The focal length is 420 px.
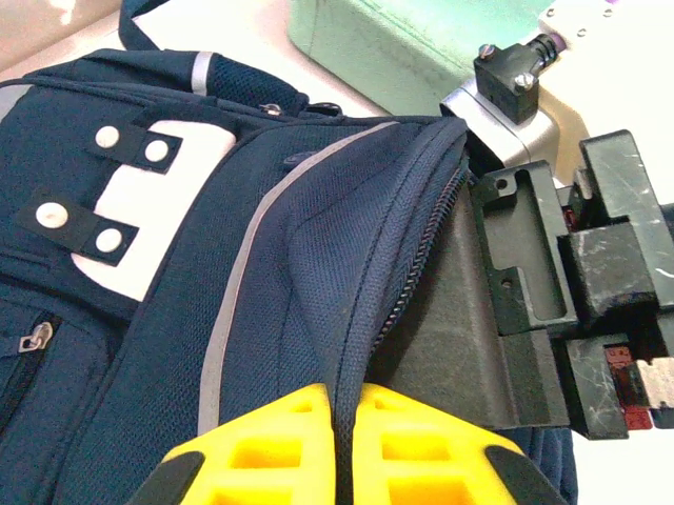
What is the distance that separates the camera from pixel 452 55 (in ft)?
1.11

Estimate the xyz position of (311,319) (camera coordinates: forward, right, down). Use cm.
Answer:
(11.1, -0.7, 1.8)

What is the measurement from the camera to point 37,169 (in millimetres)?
234

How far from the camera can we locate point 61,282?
0.719 feet

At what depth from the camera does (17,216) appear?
0.717ft

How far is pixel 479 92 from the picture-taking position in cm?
14.9

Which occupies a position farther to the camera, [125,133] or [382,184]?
[125,133]

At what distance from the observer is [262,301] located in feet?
0.45

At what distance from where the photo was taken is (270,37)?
42.7cm

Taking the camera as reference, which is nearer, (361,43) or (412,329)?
(412,329)

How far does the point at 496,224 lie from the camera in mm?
117

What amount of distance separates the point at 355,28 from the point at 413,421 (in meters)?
0.37

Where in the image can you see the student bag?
(158, 316)

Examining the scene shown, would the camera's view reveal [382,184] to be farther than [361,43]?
No

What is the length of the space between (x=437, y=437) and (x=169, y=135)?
0.758 ft

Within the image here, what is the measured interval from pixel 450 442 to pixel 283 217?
0.09 metres

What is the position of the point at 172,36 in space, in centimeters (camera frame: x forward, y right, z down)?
(41.1, -16.5, -21.6)

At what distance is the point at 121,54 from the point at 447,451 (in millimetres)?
333
